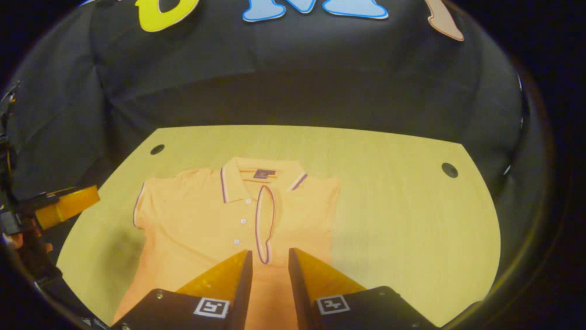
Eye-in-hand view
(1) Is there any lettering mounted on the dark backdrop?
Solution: Yes, large colorful letters are partly visible at the top of the dark backdrop.
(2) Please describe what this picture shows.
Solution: The picture shows an orange polo shirt with a striped collar laid out on a light-colored table in front of a black backdrop, with robotic gripper fingers in the foreground.
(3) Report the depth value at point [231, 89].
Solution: 479 mm
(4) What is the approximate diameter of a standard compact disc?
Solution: A standard compact disc is approximately 12 centimeters in diameter.
